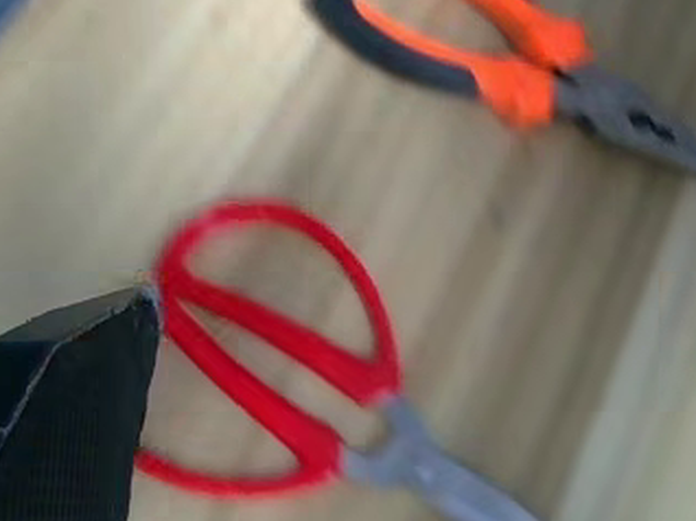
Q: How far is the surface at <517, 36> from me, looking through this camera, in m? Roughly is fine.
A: The camera is 0.29m from the surface at <517, 36>.
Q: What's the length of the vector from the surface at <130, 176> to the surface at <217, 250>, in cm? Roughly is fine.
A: Somewhere around 4cm.
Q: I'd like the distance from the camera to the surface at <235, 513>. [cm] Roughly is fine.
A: Close to 25cm.
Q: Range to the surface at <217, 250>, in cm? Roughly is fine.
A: The surface at <217, 250> sits about 28cm away.
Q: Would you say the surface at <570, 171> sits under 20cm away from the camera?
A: Nope
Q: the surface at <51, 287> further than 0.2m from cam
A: Yep
